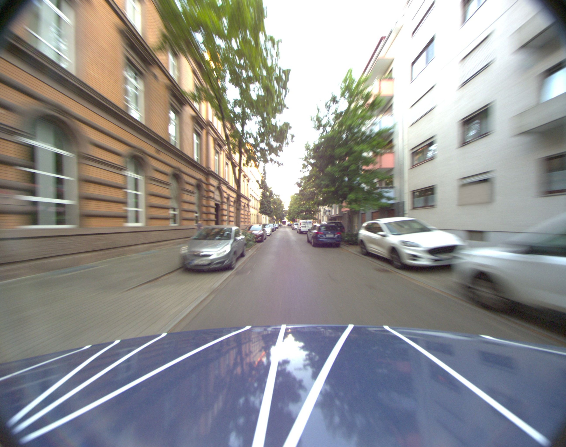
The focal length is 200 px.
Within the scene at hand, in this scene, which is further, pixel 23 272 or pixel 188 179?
pixel 188 179

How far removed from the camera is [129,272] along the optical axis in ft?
20.8

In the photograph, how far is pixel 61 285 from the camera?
4.94 m

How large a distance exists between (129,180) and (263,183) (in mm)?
20987

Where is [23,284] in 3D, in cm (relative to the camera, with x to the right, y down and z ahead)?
(-643, 144, 489)

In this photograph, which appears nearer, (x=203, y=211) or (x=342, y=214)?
(x=203, y=211)

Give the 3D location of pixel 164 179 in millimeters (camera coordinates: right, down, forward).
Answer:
(-6577, -2547, 10967)

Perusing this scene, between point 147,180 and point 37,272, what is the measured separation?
18.4ft

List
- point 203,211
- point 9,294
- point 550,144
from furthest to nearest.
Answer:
point 203,211, point 550,144, point 9,294

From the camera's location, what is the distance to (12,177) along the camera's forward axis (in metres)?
4.82

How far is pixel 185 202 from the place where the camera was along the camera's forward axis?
13.1 m

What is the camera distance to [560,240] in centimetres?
252

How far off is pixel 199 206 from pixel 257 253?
779 centimetres

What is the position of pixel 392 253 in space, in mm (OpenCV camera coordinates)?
(3678, 958, 6732)

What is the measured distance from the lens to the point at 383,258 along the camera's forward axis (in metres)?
8.49

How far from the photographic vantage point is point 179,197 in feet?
42.0

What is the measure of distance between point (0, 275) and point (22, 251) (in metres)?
0.64

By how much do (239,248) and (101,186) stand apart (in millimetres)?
5340

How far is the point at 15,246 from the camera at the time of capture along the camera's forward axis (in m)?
4.88

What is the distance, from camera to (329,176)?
582 inches

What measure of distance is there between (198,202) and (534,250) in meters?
16.9

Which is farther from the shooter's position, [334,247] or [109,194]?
[334,247]

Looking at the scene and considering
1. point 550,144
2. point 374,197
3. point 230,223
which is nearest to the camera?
point 550,144
